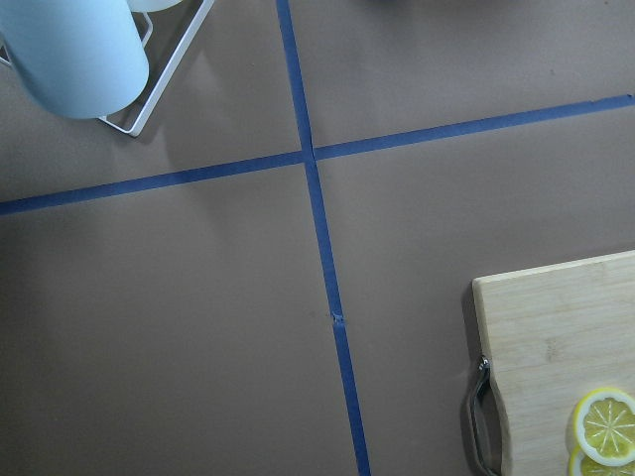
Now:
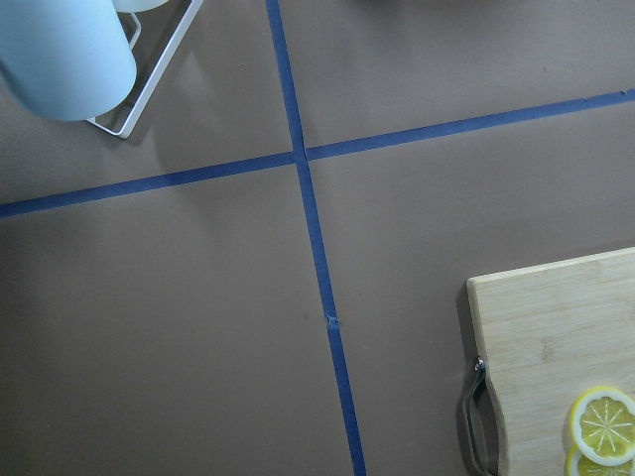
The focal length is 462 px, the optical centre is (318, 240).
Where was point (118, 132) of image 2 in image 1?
[129, 130]
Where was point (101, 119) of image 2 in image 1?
[112, 118]
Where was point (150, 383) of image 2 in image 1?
[157, 379]
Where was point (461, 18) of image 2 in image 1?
[470, 20]
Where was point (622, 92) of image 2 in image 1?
[629, 95]
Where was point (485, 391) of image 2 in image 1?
[489, 390]
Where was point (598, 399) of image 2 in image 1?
[602, 400]
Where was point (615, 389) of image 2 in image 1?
[619, 390]
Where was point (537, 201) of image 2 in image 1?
[543, 203]
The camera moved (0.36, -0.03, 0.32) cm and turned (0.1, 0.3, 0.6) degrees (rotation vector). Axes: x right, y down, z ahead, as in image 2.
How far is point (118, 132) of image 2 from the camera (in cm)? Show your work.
Same point in image 1: (129, 130)
Lens distortion: small
Without the rotation = (129, 130) rotated by (-0.1, -0.3, -0.6) degrees = (125, 133)
Disparity in x = 125 - 118 = 7 px, too small to triangulate
Estimated depth ≈ 36.2 cm
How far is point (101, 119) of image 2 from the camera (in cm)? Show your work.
Same point in image 1: (112, 118)
Lens distortion: small
Without the rotation = (112, 118) rotated by (-0.1, -0.3, -0.6) degrees = (108, 121)
Disparity in x = 108 - 101 = 7 px, too small to triangulate
Estimated depth ≈ 36.1 cm
